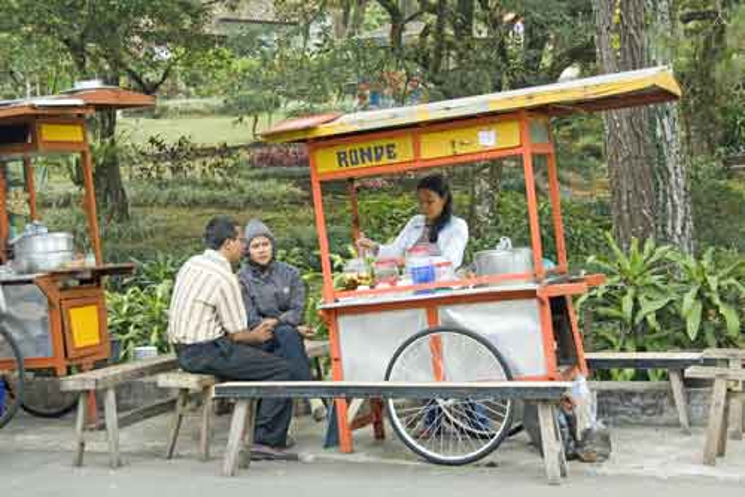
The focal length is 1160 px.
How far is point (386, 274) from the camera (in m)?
7.590
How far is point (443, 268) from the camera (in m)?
7.141
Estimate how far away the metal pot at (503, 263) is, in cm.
698.8
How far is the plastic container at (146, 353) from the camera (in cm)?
921.1
